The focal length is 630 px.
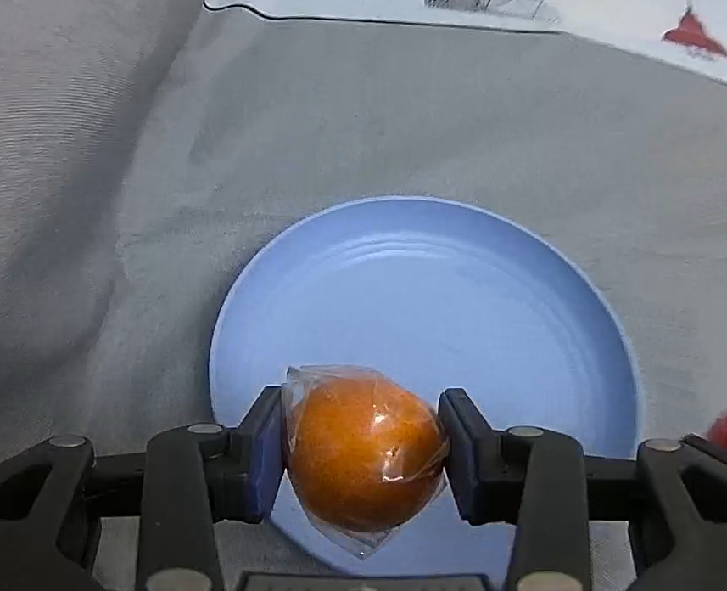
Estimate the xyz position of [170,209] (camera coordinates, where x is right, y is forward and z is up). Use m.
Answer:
(-0.106, 0.332, 0.046)

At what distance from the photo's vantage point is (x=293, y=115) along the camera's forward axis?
1.284 feet

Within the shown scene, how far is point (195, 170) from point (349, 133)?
0.327ft

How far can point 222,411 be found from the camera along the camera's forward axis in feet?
0.827

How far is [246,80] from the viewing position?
1.336ft

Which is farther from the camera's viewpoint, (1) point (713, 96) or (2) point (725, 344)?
(1) point (713, 96)

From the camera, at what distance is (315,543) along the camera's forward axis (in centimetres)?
23.2

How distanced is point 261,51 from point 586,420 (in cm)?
33.0

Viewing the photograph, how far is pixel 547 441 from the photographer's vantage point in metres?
0.101

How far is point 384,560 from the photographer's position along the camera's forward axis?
0.241 m

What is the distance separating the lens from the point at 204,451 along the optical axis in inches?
3.94

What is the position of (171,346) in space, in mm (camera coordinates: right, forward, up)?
(-89, 284, -24)

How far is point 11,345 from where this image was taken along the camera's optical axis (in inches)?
7.30

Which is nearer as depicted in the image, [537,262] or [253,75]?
[537,262]

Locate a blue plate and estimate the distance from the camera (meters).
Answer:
(427, 294), 0.316 meters

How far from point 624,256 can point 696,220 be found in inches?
3.08

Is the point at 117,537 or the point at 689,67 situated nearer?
the point at 117,537

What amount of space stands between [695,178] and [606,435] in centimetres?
23.9
